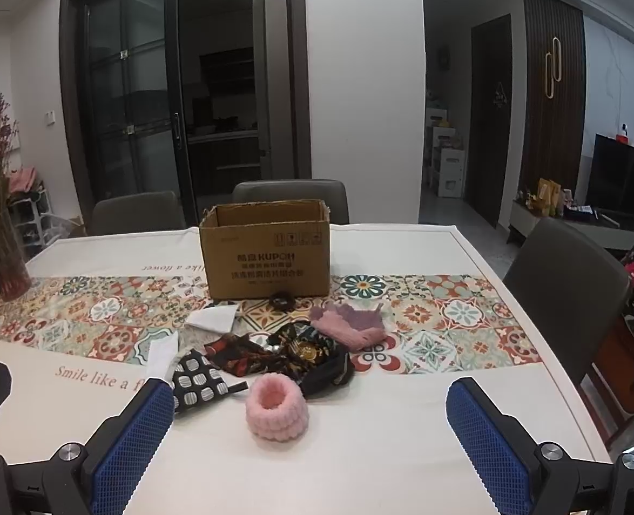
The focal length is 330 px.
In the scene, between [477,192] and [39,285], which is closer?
[39,285]

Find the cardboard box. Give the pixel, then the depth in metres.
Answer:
[267, 252], 0.584 metres

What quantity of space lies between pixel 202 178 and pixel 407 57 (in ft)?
9.494

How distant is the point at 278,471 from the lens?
318 millimetres

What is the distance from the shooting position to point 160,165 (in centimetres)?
185.9

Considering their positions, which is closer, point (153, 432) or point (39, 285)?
point (153, 432)

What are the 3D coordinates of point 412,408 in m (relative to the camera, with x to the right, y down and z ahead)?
(0.127, 0.197, 0.395)

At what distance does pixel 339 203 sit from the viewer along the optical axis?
1.030 m

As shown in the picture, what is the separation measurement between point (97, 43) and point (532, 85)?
10.330ft

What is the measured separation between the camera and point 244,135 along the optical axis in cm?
343.6

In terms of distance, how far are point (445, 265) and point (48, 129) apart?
7.943 feet

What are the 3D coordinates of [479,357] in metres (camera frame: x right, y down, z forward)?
(0.261, 0.155, 0.472)

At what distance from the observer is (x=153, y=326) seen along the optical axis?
22.00 inches

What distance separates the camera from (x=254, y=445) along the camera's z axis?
0.350 metres

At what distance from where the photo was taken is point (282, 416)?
1.115ft

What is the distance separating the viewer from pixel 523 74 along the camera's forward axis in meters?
2.064

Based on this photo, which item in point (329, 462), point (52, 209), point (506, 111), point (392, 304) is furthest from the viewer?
point (506, 111)

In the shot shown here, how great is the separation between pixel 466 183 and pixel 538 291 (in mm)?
3355
